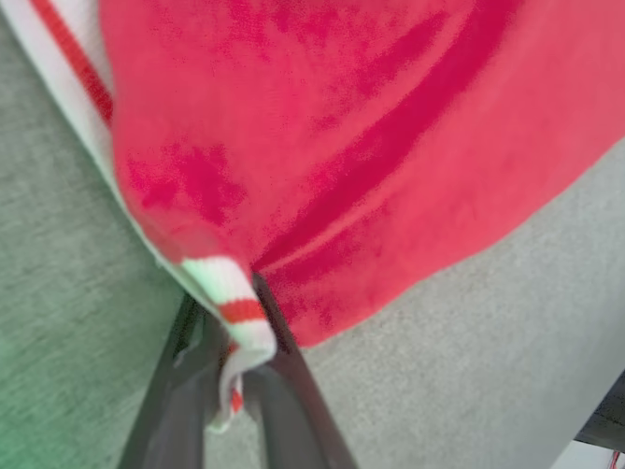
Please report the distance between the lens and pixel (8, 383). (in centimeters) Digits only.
7.7
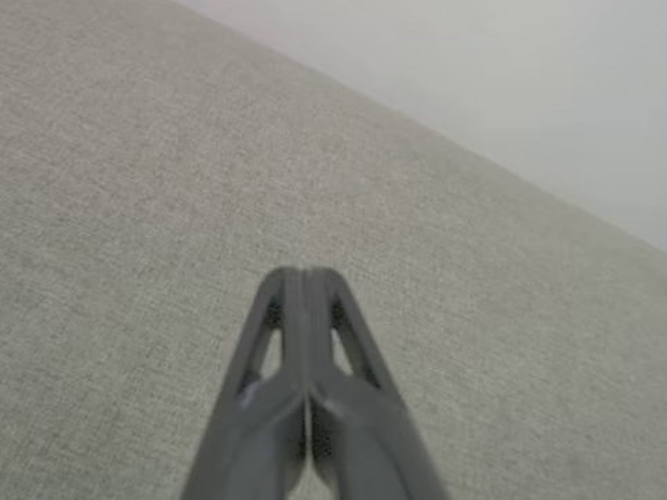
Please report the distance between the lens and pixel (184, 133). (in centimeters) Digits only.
32.8
